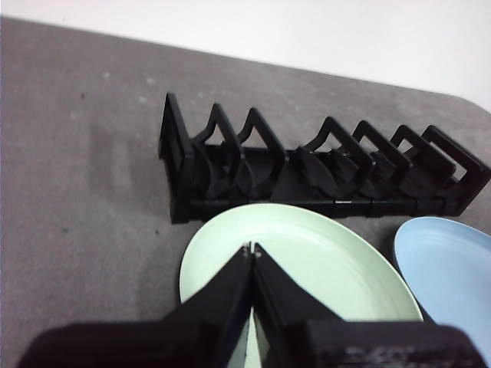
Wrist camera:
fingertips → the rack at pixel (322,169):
322 mm
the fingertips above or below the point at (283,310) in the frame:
Above
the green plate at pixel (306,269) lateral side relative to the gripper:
Right
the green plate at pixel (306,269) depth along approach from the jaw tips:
168 mm
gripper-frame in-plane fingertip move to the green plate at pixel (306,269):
53 mm right; 121 mm down
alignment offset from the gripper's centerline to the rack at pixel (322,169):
90 mm right; 64 mm down
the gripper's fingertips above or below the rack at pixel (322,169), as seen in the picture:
Below
